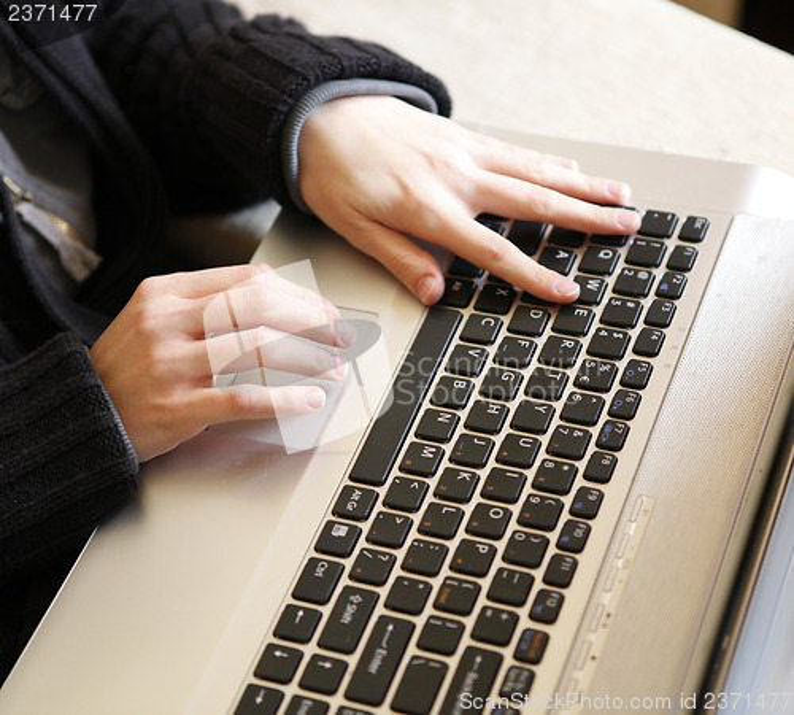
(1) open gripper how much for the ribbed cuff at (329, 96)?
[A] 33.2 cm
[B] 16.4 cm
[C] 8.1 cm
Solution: [C] 8.1 cm
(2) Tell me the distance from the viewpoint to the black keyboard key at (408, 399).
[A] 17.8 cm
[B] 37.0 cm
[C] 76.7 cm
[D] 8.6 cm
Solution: [C] 76.7 cm
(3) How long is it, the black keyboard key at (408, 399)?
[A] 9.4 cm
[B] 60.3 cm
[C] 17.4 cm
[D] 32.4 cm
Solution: [A] 9.4 cm
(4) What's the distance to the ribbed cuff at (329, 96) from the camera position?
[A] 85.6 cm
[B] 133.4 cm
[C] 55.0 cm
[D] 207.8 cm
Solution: [A] 85.6 cm
